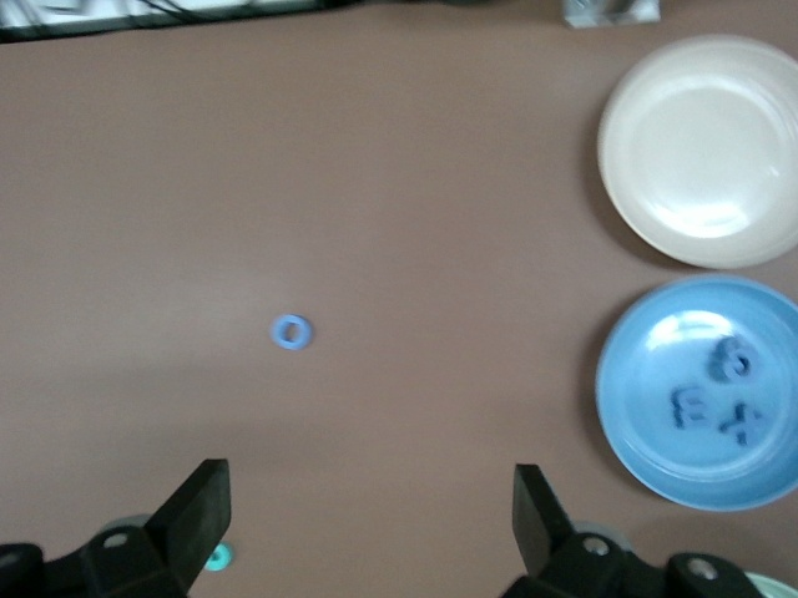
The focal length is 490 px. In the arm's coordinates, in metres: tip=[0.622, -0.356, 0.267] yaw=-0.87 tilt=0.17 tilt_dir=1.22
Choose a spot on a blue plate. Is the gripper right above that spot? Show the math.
Blue plate: at (696, 380)
Going straight down, the gripper lands at: (418, 390)
Error right in the picture ≈ 0.242 m
Error up in the picture ≈ 0.006 m
Picture right, in the arm's axes = (cos(yaw), sin(yaw)) = (cos(-0.87), sin(-0.87)) = (0.645, -0.764)
Picture up, in the arm's axes = (-sin(yaw), cos(yaw)) = (0.764, 0.645)
Move = error right · picture right + error up · picture up = 0.242 · (0.645, -0.764) + 0.006 · (0.764, 0.645) = (0.161, -0.181) m
New position = tip + move = (0.622, -0.356) + (0.161, -0.181) = (0.783, -0.537) m
Length of the move = √(0.161² + (-0.181)²) = 0.242 m
Lined up (within 0.02 m)? 0.242 ≥ 0.02, so no
